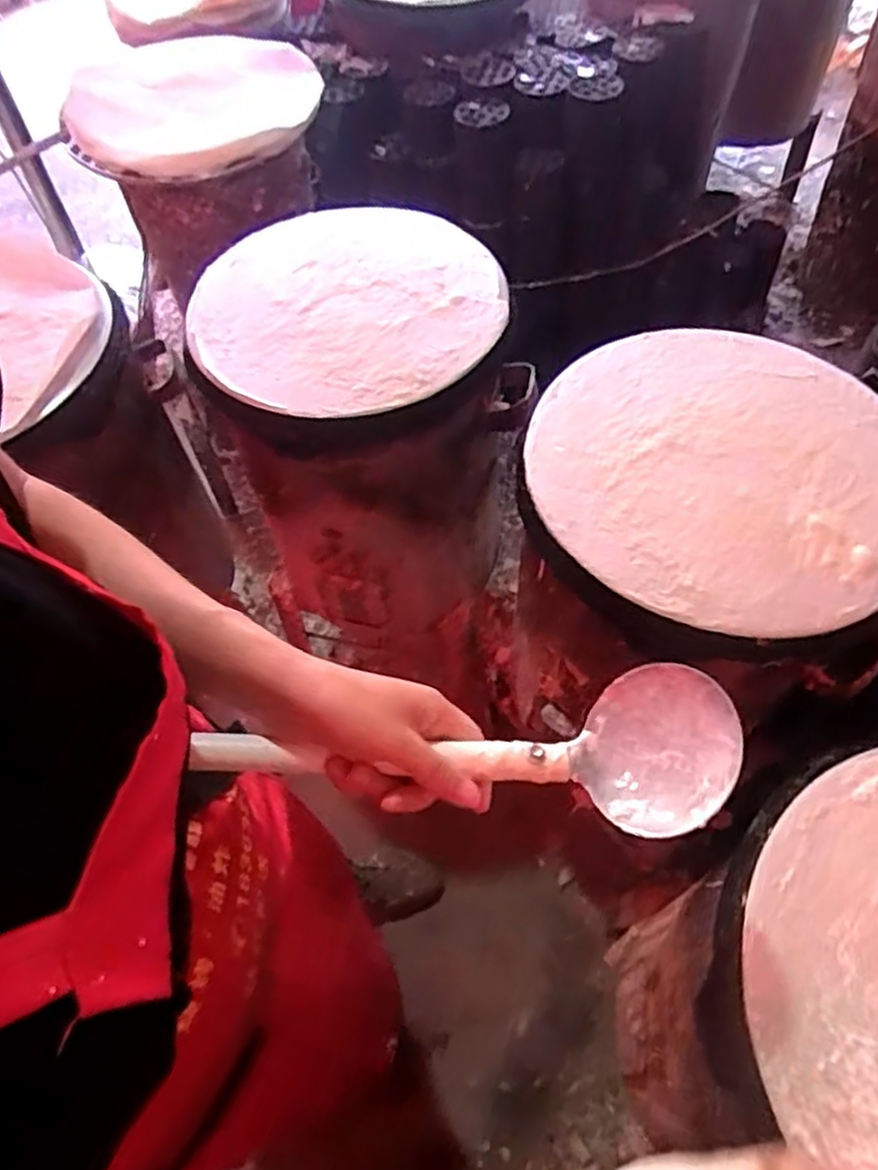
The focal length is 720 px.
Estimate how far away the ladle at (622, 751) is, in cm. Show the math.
Opposite edges: (190, 751), (742, 751)
True size ~ 31.2 cm
Size in the image = 742 - 190 = 552 px
Depth = focal length * true size / size in the image = 720 * 31.2 / 552 = 40.7 cm
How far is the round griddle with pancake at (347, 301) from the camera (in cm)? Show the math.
Opposite edges: (184, 323), (509, 303)
True size ~ 38.8 cm
Size in the image = sqrt((509 - 184)**2 + (323 - 303)**2) = 326 px
Depth = focal length * true size / size in the image = 720 * 38.8 / 326 = 85.7 cm
